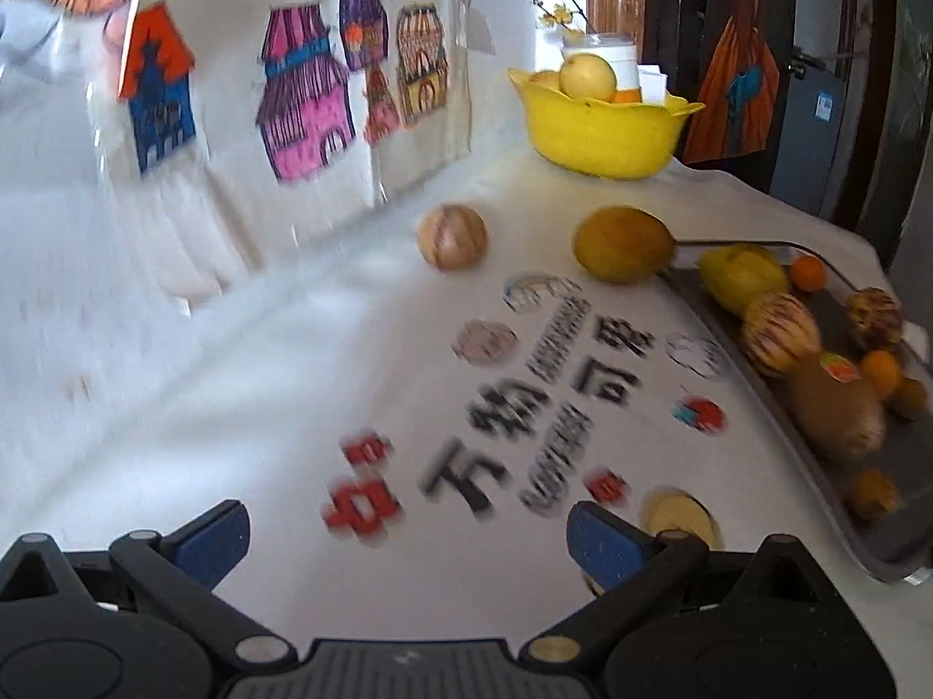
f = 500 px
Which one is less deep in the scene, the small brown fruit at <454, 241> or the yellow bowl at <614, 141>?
The small brown fruit
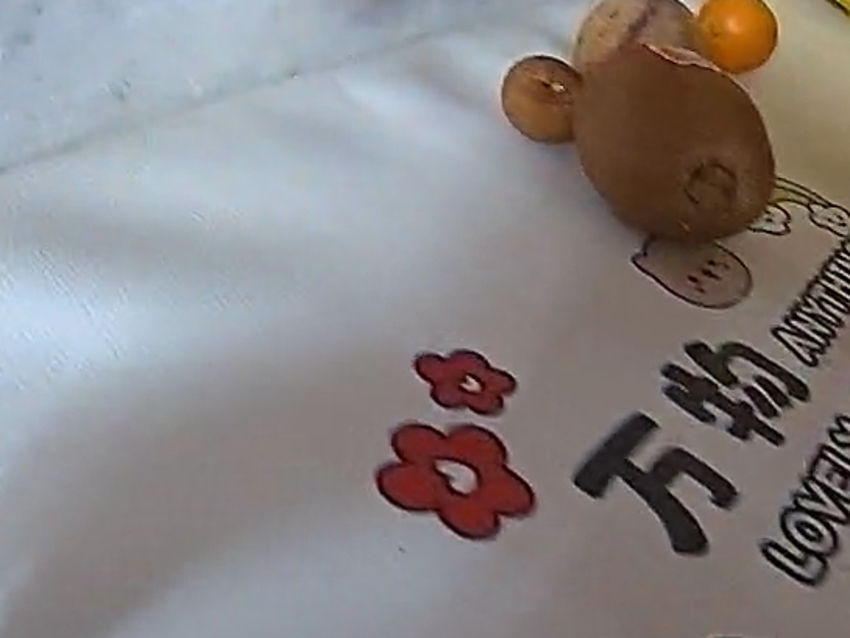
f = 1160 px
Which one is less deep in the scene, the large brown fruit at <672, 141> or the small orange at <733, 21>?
The large brown fruit
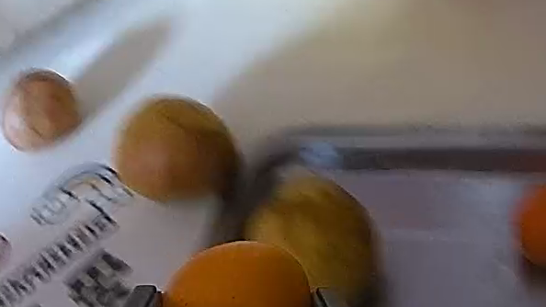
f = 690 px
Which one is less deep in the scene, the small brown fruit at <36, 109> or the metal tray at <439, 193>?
The metal tray
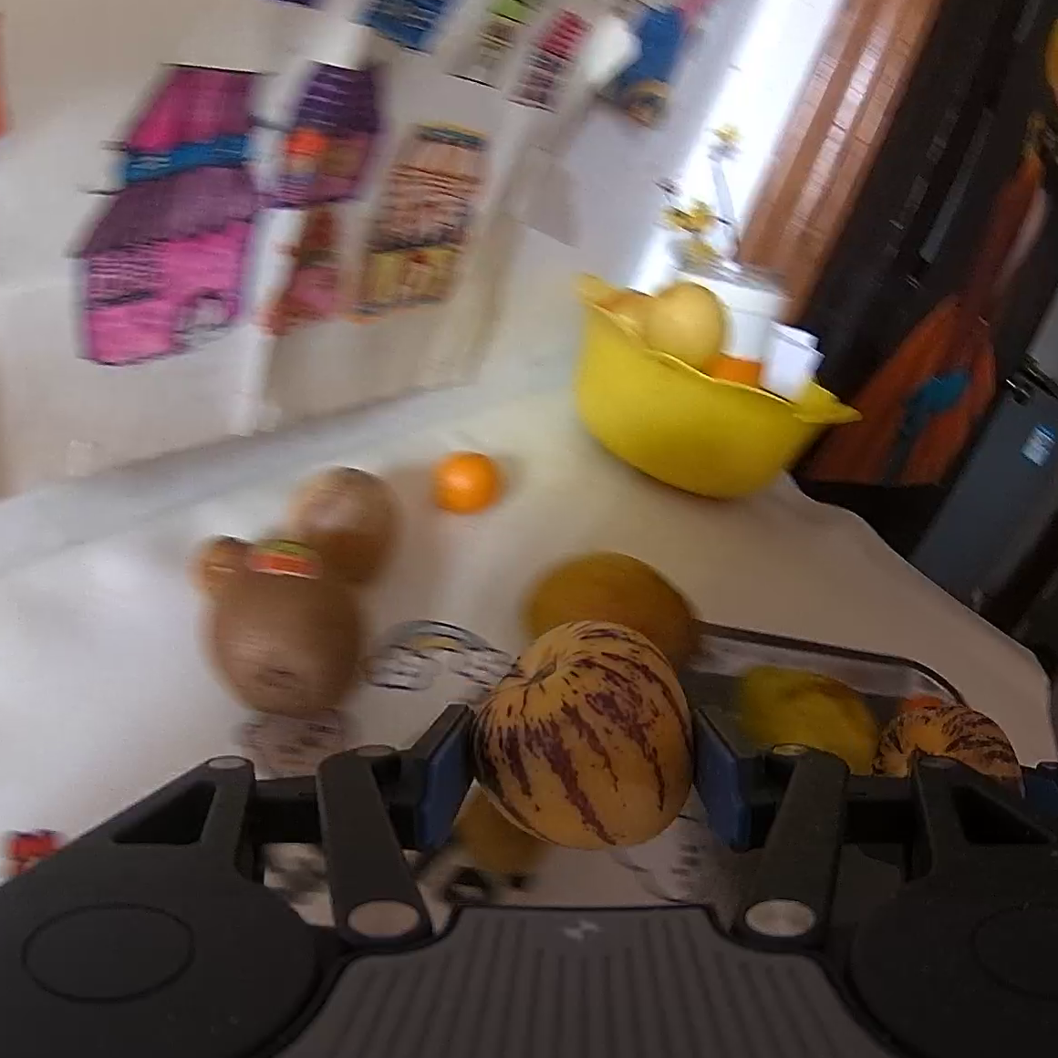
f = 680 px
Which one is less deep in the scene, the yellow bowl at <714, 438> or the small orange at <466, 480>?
The small orange
